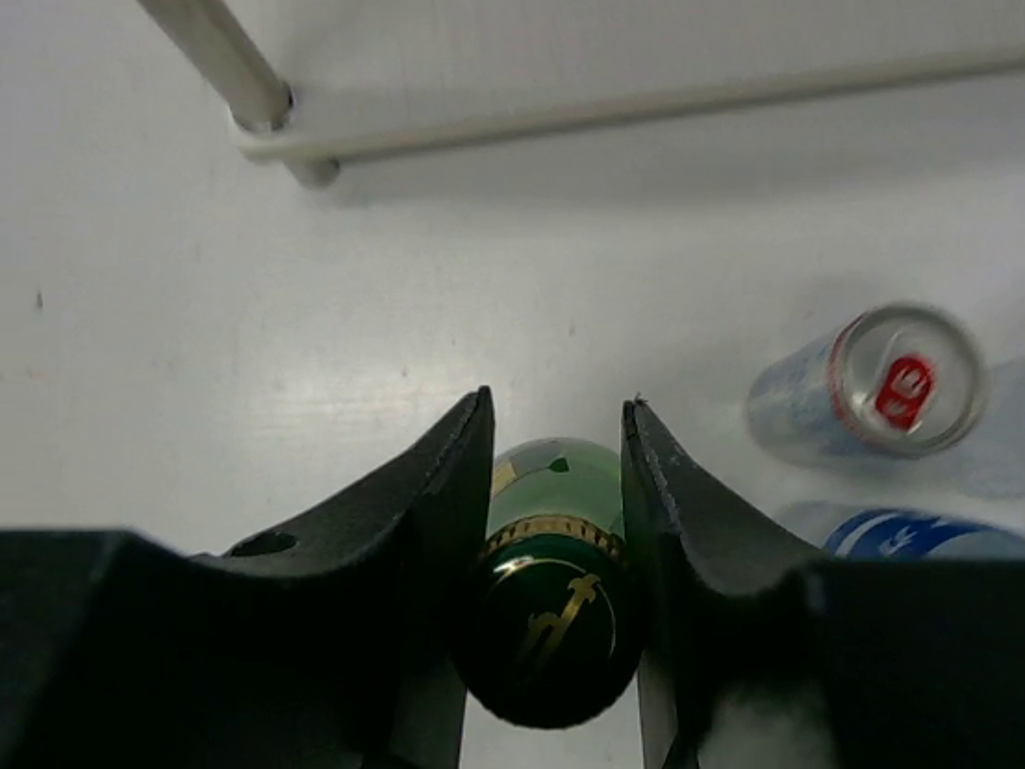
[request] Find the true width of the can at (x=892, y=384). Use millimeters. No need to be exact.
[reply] 46
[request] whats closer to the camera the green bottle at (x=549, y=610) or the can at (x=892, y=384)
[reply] green bottle
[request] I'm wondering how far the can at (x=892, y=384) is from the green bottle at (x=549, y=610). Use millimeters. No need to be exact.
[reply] 182
